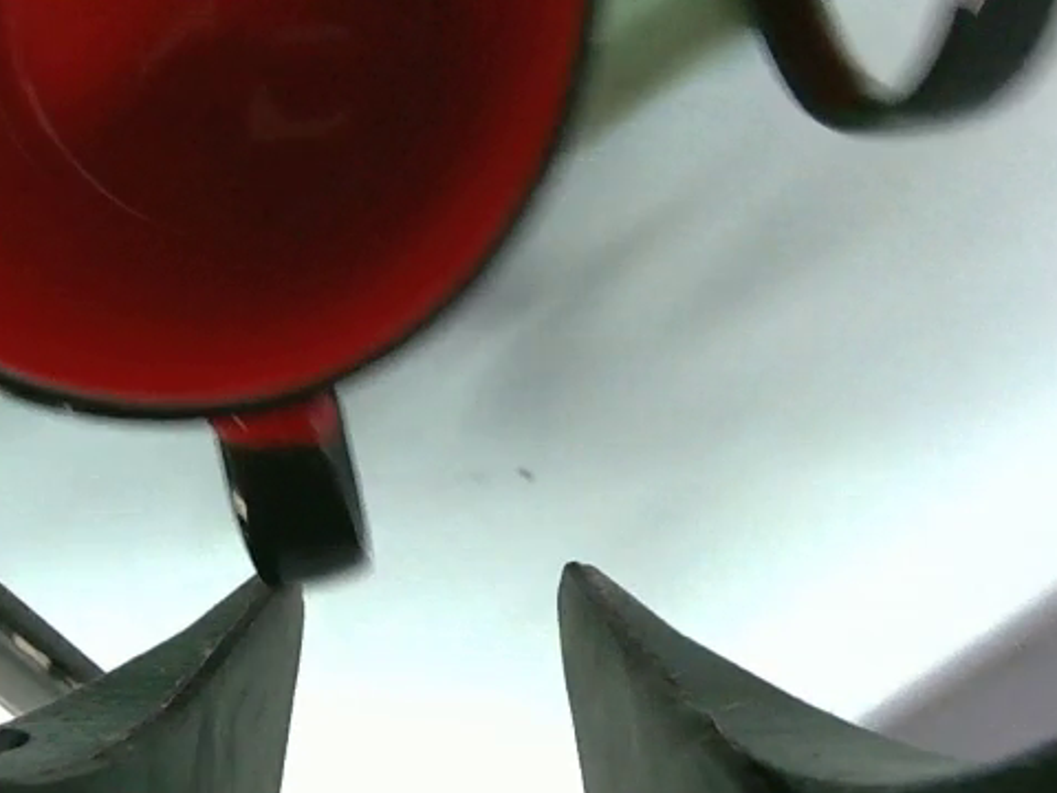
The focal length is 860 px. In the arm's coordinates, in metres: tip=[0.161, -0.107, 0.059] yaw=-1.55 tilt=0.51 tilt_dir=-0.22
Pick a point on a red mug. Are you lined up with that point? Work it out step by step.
Red mug: at (120, 181)
Spot straight below the gripper: (401, 473)
Gap right in the picture ≈ -0.051 m
Gap up in the picture ≈ 0.065 m
Picture right, in the arm's axes = (cos(yaw), sin(yaw)) = (cos(-1.55), sin(-1.55)) = (0.021, -1.000)
Picture up, in the arm's axes = (-sin(yaw), cos(yaw)) = (1.000, 0.021)
Move = gap right * picture right + gap up * picture up = -0.051 * (0.021, -1.000) + 0.065 * (1.000, 0.021) = (0.064, 0.052) m
New position = tip + move = (0.161, -0.107) + (0.064, 0.052) = (0.225, -0.055) m
Distance to move = sqrt(0.064^2 + 0.052^2) = 0.082 m
Lined up (within 0.02 m)? 0.082 >= 0.02, so no
